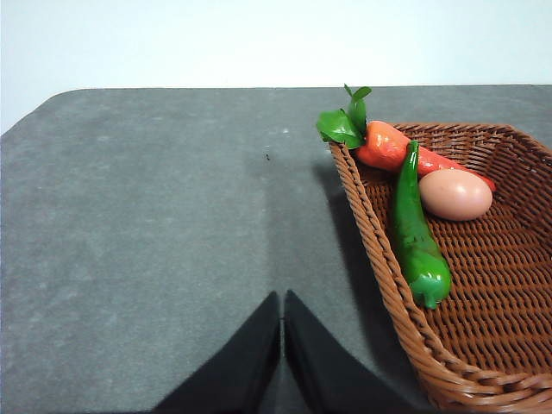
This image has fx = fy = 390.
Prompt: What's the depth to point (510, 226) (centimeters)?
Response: roughly 34.4 centimeters

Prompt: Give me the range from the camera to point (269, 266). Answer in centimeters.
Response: roughly 31.3 centimeters

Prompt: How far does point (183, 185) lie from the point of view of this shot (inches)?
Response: roughly 16.5 inches

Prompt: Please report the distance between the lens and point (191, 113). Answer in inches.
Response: roughly 23.6 inches

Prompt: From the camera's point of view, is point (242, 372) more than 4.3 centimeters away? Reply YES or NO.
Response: YES

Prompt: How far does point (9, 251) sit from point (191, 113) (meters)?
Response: roughly 0.340 meters

